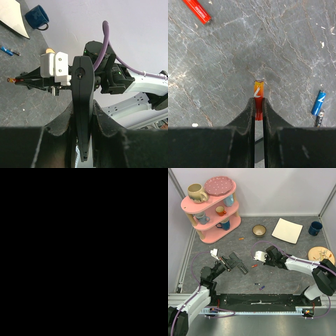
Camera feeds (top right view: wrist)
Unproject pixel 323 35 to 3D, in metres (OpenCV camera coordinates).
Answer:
(0.101, -0.069, 0.187)

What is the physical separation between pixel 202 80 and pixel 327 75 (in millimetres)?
185

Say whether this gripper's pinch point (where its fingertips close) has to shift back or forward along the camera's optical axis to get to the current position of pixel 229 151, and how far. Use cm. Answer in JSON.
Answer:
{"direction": "back", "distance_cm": 10.9}

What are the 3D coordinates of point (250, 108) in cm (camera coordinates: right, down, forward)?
(-0.1, 2.0, 11.1)

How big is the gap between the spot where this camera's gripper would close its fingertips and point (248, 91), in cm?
3.1

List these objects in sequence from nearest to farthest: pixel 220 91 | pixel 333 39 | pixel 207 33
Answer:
pixel 207 33
pixel 220 91
pixel 333 39

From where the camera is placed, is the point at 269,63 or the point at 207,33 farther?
the point at 269,63

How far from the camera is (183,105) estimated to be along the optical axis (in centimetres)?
15.6

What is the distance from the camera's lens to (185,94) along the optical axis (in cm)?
15.3

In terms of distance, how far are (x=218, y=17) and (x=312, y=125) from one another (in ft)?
0.734

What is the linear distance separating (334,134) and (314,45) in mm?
183

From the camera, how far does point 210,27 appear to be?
5.54 inches

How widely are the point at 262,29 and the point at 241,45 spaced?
0.030m

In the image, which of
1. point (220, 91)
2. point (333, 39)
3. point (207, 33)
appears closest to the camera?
point (207, 33)

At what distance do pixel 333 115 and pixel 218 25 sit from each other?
0.821 ft

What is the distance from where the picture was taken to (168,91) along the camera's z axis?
14.7 centimetres

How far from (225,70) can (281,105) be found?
0.319 feet

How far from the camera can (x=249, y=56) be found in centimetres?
16.3

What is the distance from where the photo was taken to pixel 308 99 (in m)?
0.216

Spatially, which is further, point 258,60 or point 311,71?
point 311,71

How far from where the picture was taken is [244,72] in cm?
16.7

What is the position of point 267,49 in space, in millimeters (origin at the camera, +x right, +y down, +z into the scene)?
(19, -42, 167)

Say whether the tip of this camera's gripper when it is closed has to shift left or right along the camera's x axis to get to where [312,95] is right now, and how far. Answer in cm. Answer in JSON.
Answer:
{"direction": "right", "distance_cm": 9.0}

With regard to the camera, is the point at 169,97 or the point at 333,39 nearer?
the point at 169,97

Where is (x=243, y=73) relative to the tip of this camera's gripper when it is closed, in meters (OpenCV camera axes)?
(-0.018, -0.032, 0.018)

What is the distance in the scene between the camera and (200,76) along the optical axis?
0.153 m

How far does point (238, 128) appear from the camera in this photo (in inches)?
2.99
